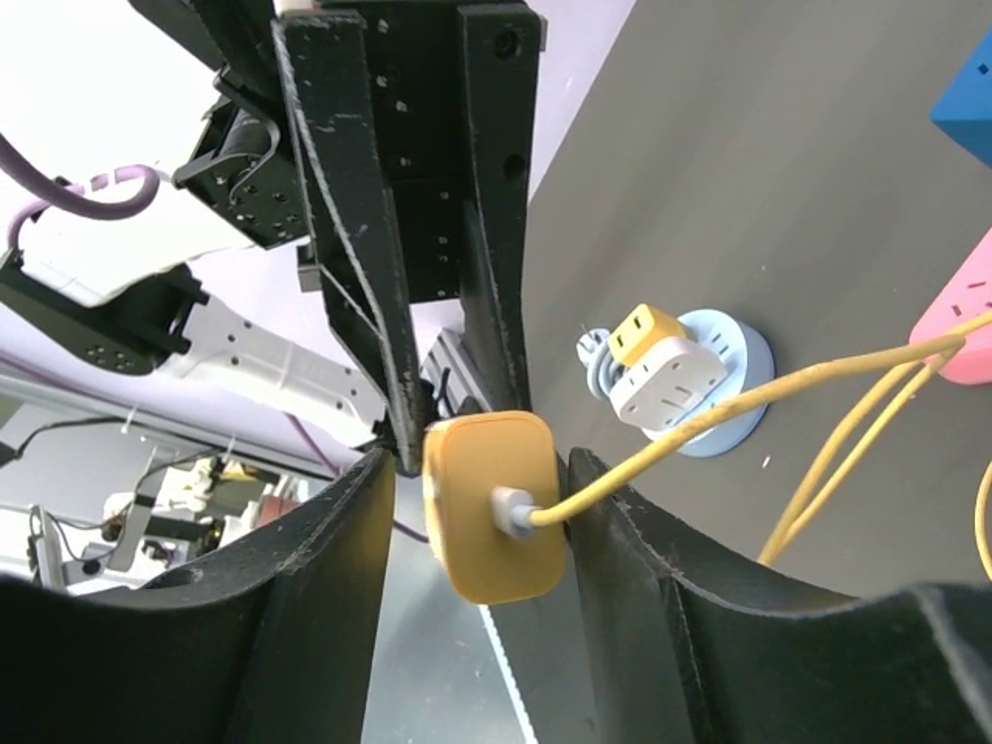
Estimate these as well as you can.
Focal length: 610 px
The arm's lateral step to align the jaws with the yellow plug at pixel (645, 326) is 10.4 cm to the right.
The camera sees the yellow plug at pixel (645, 326) at a depth of 40.5 cm.
The pink socket block at pixel (966, 298) is located 26.2 cm from the end effector's fingertips.
